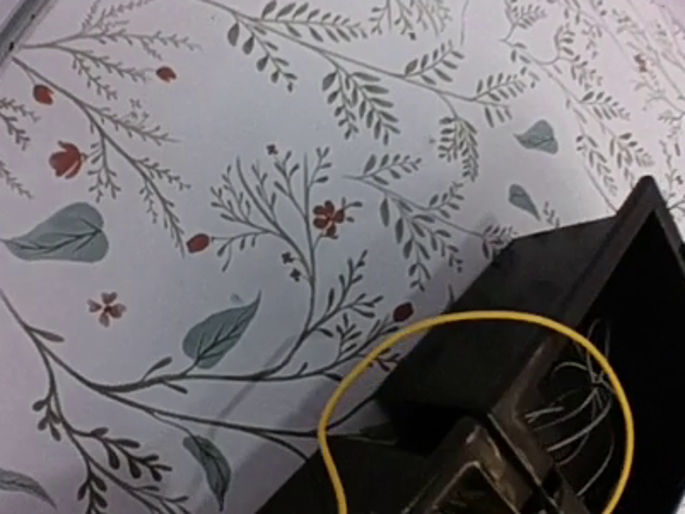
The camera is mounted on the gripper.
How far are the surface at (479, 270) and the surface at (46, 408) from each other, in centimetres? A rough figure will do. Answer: Approximately 18 centimetres.
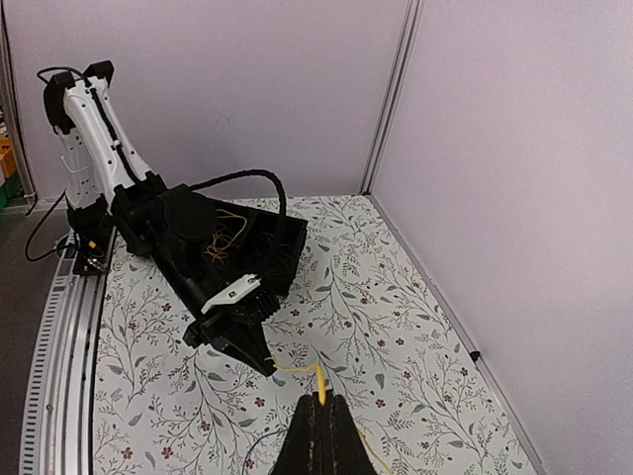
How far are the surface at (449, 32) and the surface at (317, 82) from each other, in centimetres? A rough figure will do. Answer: Approximately 36 centimetres.
